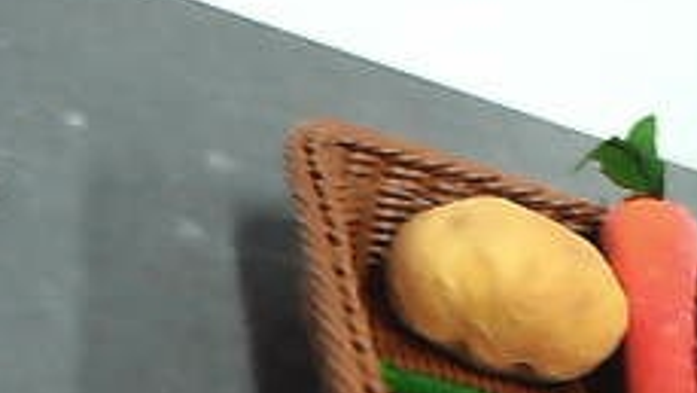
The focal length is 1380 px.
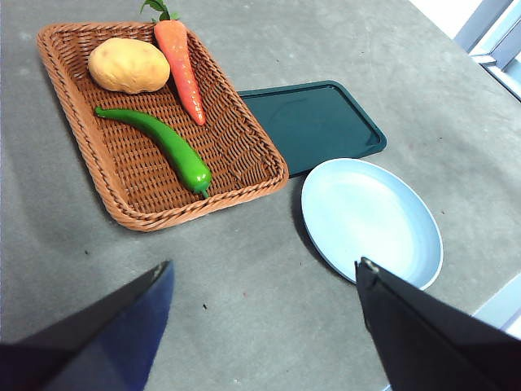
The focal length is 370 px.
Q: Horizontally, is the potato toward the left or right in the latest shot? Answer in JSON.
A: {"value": "left"}
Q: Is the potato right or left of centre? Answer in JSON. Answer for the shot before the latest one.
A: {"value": "right"}
